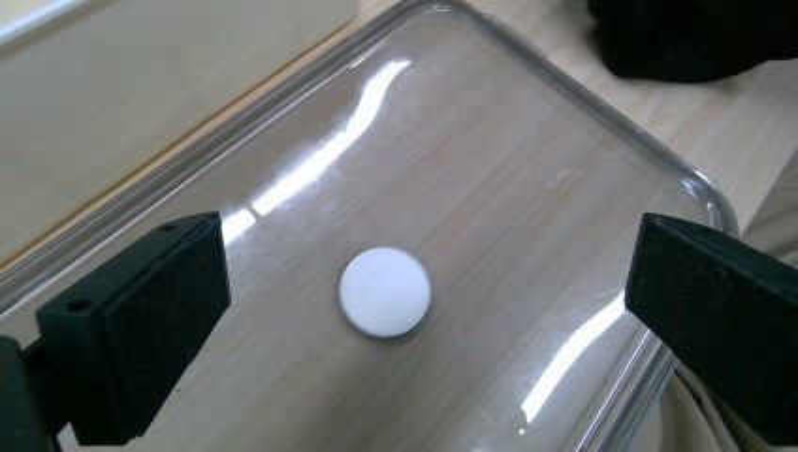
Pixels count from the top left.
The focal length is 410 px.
Does dragging the black fabric at (687,42) rightward take it away from the middle of the image?
Options: no | yes
yes
If you swept your eyes up from the bottom edge of the picture, which of the small white disc at (386,289) or the lid at (430,147) would you come to first?
Options: the small white disc | the lid
the small white disc
If the picture were mirrored top-to-bottom, would the lid at (430,147) then sit nearer the bottom edge than the small white disc at (386,289)?
Options: yes | no
yes
